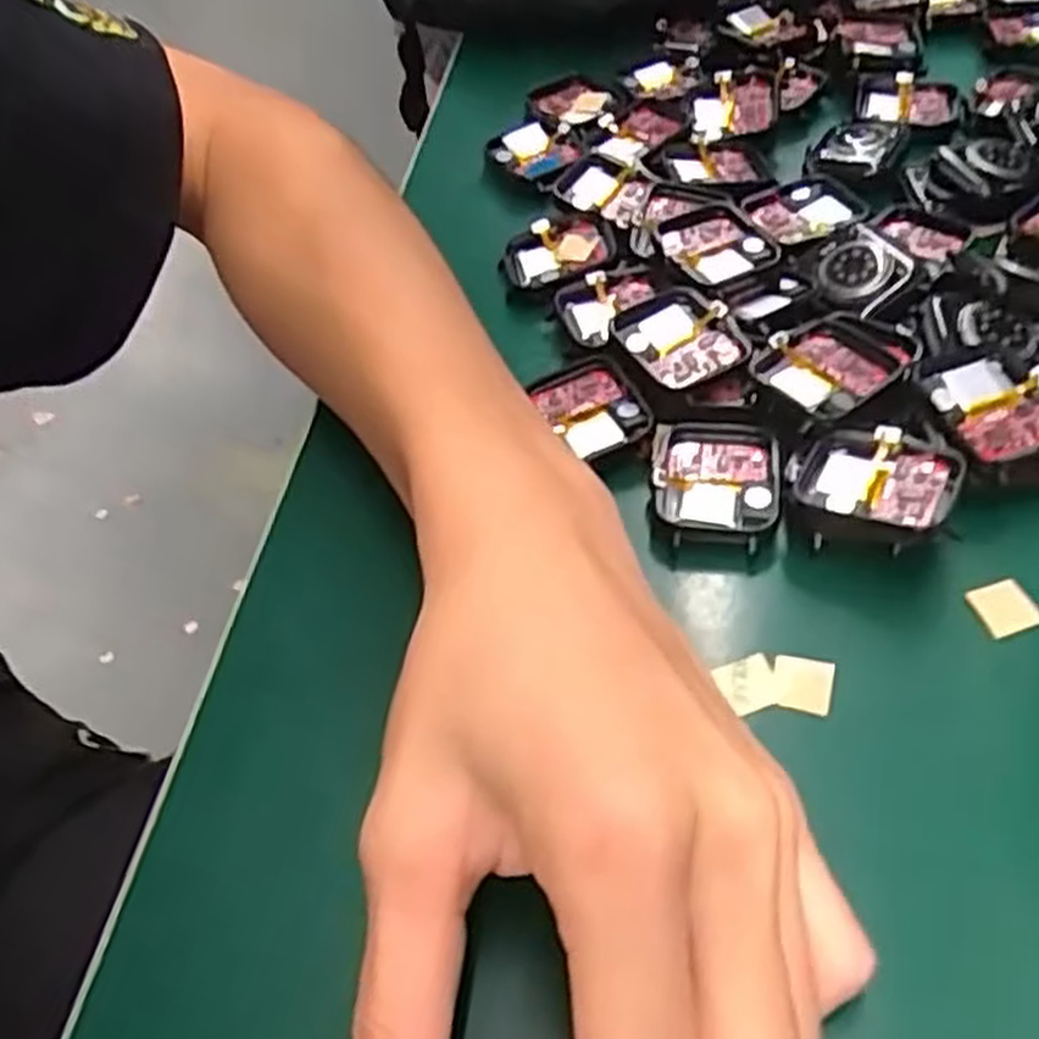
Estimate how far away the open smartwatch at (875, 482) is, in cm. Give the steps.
Edge pixels: (786, 488), (962, 488)
Actual size: about 5.1 cm
Size in the image = 962 - 786 = 176 px
Focal length: about 950 px
Depth = focal length * actual size / size in the image = 950 * 5.1 / 176 = 27.5 cm
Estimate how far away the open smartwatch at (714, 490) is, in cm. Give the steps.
Edge pixels: (749, 426), (749, 556)
Actual size: about 4.0 cm
Size in the image = 556 - 426 = 130 px
Depth = focal length * actual size / size in the image = 950 * 4.0 / 130 = 29.2 cm
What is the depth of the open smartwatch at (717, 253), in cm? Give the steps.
Edge pixels: (654, 236), (781, 255)
Actual size: about 4.7 cm
Size in the image = sqrt((781 - 654)^2 + (255 - 236)^2) = 128 px
Depth = focal length * actual size / size in the image = 950 * 4.7 / 128 = 34.9 cm
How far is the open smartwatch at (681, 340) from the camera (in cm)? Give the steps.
Edge pixels: (624, 354), (726, 306)
Actual size: about 3.8 cm
Size in the image = sqrt((726 - 624)^2 + (354 - 306)^2) = 113 px
Depth = focal length * actual size / size in the image = 950 * 3.8 / 113 = 31.9 cm
